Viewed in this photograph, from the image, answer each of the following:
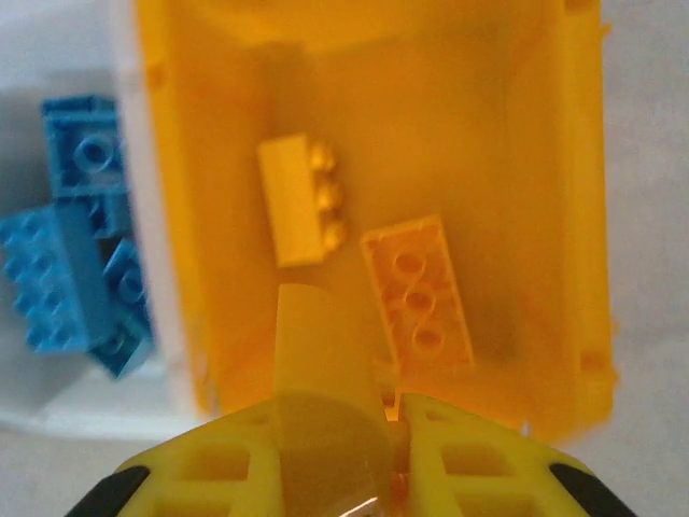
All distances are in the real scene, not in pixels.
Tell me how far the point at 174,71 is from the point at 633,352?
20.3 centimetres

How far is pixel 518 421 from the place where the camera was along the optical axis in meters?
0.145

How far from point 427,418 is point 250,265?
0.321ft

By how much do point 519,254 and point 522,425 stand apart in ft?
0.205

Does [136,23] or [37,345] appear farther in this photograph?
[37,345]

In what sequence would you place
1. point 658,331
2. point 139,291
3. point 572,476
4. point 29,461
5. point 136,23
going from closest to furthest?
point 572,476 < point 136,23 < point 658,331 < point 139,291 < point 29,461

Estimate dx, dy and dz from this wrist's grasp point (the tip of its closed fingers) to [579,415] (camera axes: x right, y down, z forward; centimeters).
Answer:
(6.2, 0.6, 1.8)

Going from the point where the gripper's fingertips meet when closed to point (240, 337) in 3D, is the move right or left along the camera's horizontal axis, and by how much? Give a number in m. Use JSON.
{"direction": "left", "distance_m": 0.036}

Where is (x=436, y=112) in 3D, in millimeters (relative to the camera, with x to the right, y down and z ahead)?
(40, -61, 174)

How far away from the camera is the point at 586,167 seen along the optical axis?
0.331ft

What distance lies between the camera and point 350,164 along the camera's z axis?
186 mm

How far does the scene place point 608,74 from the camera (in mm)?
162

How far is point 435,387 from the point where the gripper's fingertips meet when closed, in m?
0.084

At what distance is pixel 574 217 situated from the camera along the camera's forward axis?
104 mm

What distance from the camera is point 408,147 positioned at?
179 mm

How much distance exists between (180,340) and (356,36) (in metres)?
0.137

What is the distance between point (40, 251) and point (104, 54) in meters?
0.086

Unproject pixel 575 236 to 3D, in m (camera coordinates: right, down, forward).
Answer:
(0.059, -0.006, 0.105)

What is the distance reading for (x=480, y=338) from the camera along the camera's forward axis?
0.598ft

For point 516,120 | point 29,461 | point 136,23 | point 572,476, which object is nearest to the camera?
point 572,476

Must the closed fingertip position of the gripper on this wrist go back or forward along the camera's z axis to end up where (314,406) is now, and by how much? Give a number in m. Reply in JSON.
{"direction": "back", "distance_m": 0.026}

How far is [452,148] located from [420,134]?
1.5 centimetres

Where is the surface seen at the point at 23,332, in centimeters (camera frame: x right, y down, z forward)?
(-14.6, 3.3, 19.3)

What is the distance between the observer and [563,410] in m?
0.118

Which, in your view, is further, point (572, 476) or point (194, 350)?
point (194, 350)

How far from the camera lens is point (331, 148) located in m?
0.186

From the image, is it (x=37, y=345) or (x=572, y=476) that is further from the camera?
(x=37, y=345)
